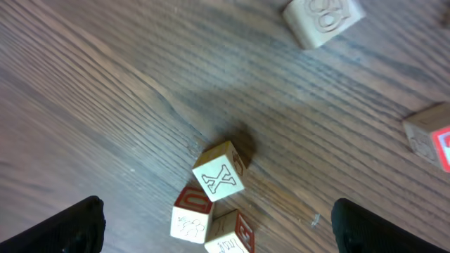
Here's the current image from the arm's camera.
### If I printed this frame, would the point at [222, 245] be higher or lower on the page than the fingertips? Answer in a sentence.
In the frame, the point at [222, 245] appears lower than the fingertips.

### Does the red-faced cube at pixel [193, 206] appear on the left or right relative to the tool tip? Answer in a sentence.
To reach the red-faced cube at pixel [193, 206], the hand has to go left.

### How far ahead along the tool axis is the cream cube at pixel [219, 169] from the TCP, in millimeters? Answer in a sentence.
In the pointing direction, the distance still to close between the jaws and the cream cube at pixel [219, 169] is 64 millimeters.

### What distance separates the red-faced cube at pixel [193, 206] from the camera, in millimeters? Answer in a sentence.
From where the picture was taken, the red-faced cube at pixel [193, 206] is about 183 millimeters away.

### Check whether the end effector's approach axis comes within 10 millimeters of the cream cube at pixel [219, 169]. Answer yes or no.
No.

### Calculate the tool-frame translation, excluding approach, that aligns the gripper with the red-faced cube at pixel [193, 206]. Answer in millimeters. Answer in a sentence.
Aligning the claw with the red-faced cube at pixel [193, 206] in the tool frame takes 24 millimeters to the left and 64 millimeters down.

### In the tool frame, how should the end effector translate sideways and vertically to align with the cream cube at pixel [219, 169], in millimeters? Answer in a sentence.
In gripper coordinates, pointing the fingers straight at the cream cube at pixel [219, 169] calls for a shift of 3 millimeters to the left and 26 millimeters down.

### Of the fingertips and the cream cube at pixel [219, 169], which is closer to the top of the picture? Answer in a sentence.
The cream cube at pixel [219, 169] is nearer the top of the picture than the fingertips.

